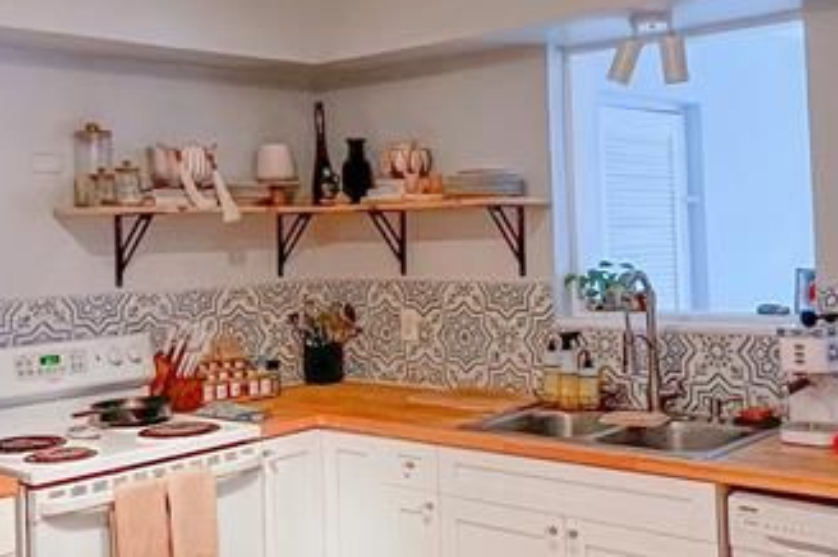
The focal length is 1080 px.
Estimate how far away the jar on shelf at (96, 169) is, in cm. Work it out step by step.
Edge pixels: (93, 120), (94, 206)
Actual size ≈ 28.9 cm
Apparent size = √((94 − 93)² + (206 − 120)²) = 86 px
Distance from the camera = focal length × actual size ÷ apparent size = 1080 × 28.9 ÷ 86 = 362.9 cm
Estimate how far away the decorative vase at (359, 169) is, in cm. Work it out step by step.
Edge pixels: (357, 136), (357, 203)
Actual size ≈ 25.8 cm
Apparent size = 203 − 136 = 67 px
Distance from the camera = focal length × actual size ÷ apparent size = 1080 × 25.8 ÷ 67 = 415.9 cm
